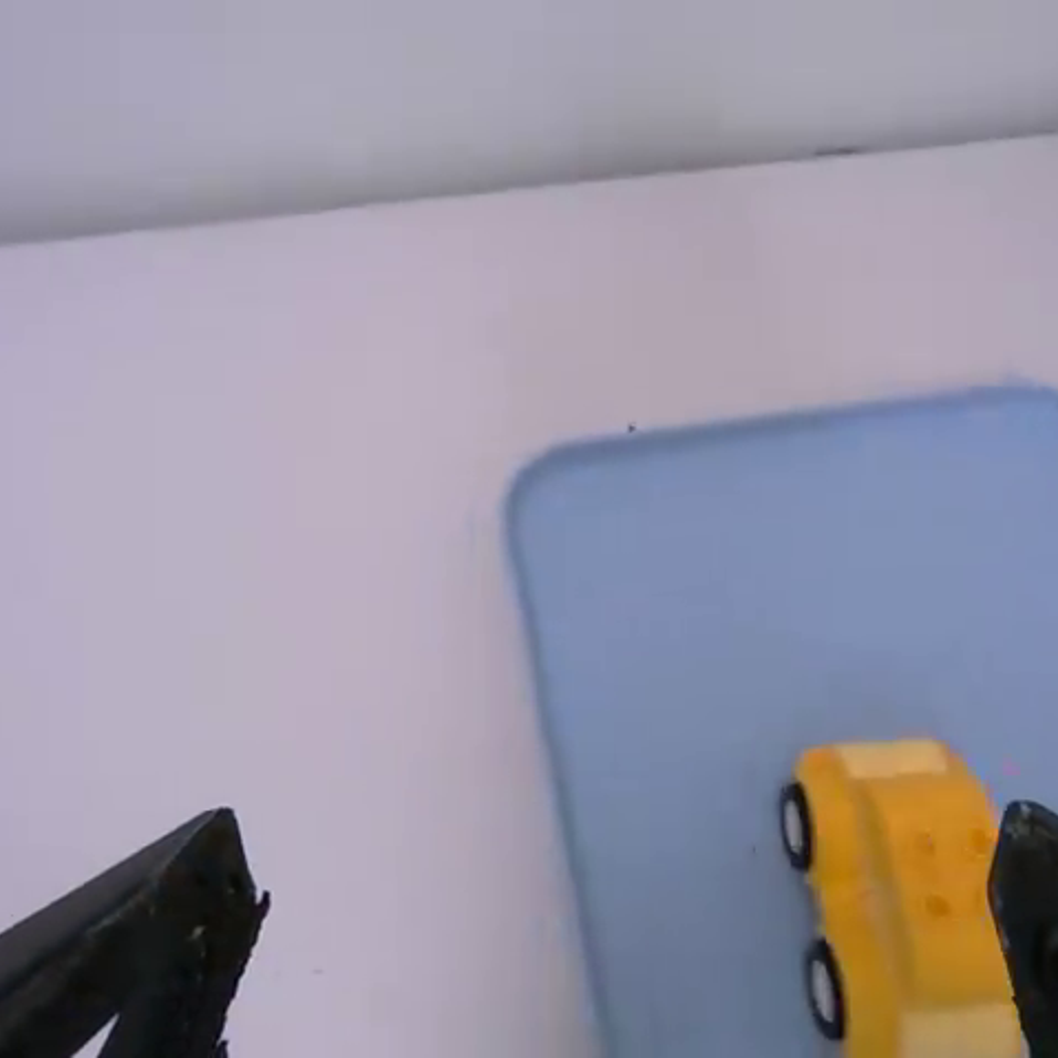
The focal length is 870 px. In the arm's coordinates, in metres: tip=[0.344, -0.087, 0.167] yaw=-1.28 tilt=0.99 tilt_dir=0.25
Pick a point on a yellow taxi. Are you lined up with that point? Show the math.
Yellow taxi: pixel (913, 884)
Spot straight below the gripper: (589, 980)
Error right in the picture ≈ 0.085 m
Error up in the picture ≈ 0.019 m
Picture right, in the arm's axes = (cos(yaw), sin(yaw)) = (cos(-1.28), sin(-1.28)) = (0.287, -0.958)
Picture up, in the arm's axes = (-sin(yaw), cos(yaw)) = (0.958, 0.287)
Move = error right × picture right + error up × picture up = 0.085 × (0.287, -0.958) + 0.019 × (0.958, 0.287) = (0.043, -0.076) m
Goal = tip + move = (0.344, -0.087) + (0.043, -0.076) = (0.387, -0.163) m
Distance to move = √(0.043² + (-0.076)²) = 0.087 m
Lined up (within 0.02 m)? 0.087 ≥ 0.02, so no
